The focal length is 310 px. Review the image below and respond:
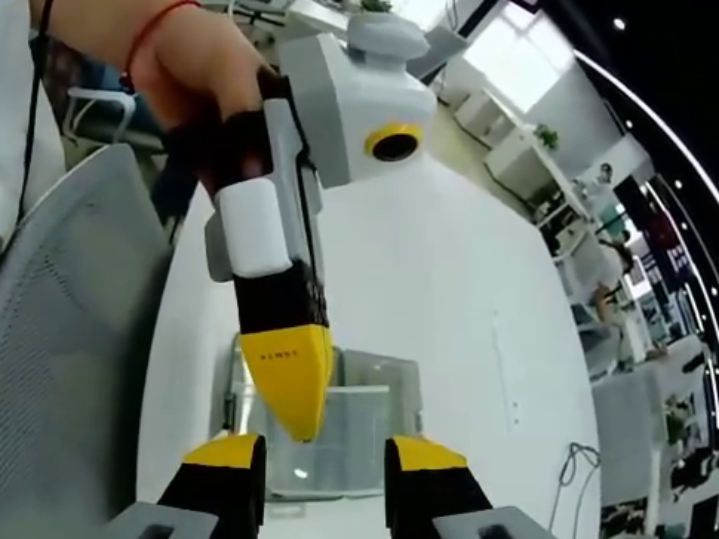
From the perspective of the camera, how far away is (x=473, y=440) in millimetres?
416

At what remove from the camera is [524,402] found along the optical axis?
53.8cm

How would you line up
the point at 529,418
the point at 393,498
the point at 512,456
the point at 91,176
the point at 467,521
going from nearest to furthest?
the point at 467,521, the point at 393,498, the point at 91,176, the point at 512,456, the point at 529,418

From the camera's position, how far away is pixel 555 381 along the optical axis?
25.73 inches

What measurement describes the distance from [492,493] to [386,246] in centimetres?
46.1

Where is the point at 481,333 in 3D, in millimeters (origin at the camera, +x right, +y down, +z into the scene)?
(233, 117, 555)

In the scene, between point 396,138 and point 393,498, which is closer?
point 393,498

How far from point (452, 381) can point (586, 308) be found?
1998 millimetres

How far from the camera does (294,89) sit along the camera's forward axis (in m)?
0.108

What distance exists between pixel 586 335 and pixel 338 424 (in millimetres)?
2385

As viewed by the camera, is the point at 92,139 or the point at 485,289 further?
the point at 92,139

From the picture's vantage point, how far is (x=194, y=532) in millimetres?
41

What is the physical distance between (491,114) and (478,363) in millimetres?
4658

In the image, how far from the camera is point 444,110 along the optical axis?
435.8cm

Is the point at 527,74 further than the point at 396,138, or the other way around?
the point at 527,74

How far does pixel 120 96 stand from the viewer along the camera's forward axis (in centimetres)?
60.0

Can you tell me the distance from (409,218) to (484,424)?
1.341 feet

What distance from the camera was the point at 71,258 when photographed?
6.67 inches

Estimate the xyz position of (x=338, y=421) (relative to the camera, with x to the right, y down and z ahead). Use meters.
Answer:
(-0.019, 0.154, 0.293)

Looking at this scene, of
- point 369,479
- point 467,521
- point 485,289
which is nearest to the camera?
point 467,521

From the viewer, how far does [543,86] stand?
3887 millimetres

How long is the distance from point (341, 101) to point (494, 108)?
4.918 m

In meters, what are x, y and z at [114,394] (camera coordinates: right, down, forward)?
(-0.238, 0.119, 0.220)
